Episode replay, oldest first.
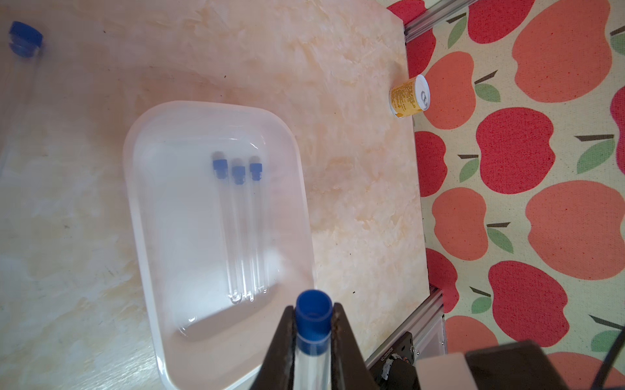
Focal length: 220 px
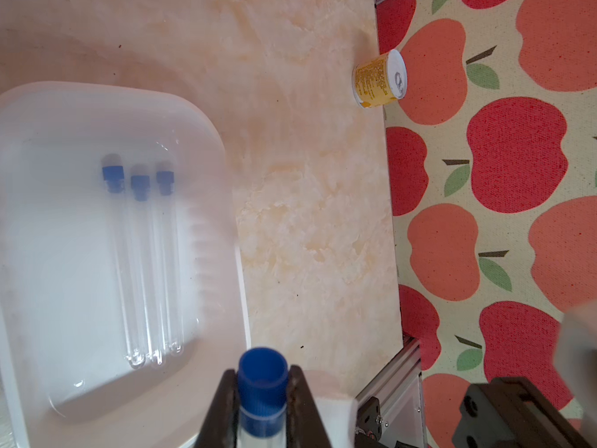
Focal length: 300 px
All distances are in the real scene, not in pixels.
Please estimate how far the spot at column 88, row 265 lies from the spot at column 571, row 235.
about 68.8cm
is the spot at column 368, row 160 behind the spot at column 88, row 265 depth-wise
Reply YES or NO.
YES
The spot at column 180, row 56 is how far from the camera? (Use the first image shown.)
about 24.5cm
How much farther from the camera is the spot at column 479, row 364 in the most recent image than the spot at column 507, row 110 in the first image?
15.4cm
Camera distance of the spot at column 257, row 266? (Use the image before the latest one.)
about 28.7cm
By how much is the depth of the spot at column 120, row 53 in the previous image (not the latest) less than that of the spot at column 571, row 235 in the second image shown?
34.0cm
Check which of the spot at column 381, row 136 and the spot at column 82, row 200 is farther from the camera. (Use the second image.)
the spot at column 381, row 136
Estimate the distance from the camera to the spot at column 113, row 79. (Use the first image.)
about 20.8cm
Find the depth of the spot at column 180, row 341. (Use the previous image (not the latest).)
about 22.9cm
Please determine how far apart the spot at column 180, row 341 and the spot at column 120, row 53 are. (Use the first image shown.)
about 27.8cm
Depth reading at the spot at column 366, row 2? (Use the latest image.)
about 58.2cm
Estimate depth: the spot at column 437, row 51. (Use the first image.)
about 61.1cm
